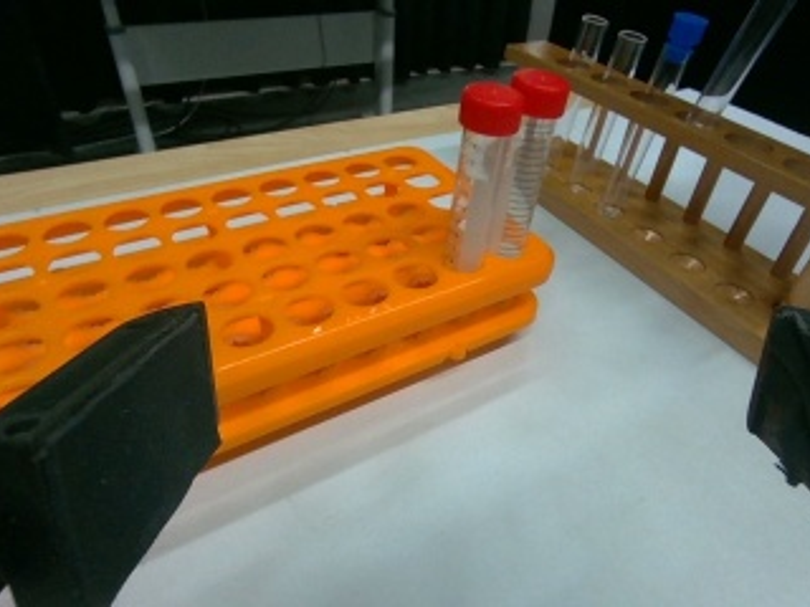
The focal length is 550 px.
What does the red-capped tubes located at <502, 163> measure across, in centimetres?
2.2 cm

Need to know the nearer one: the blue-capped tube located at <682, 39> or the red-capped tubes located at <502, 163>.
The red-capped tubes

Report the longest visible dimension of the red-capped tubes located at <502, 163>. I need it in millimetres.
72 mm

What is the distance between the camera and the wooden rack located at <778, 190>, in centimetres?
23.5 cm

